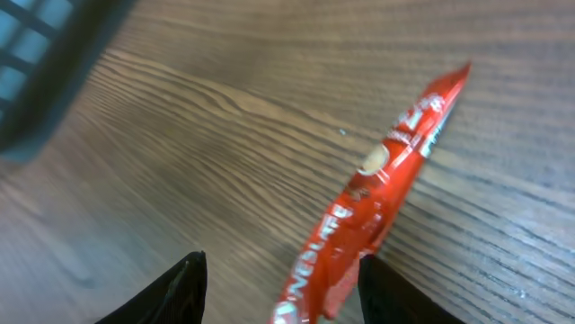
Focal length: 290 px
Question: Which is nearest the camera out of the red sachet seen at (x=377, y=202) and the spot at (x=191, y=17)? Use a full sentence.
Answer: Between the red sachet seen at (x=377, y=202) and the spot at (x=191, y=17), the one closer to the camera is the red sachet seen at (x=377, y=202).

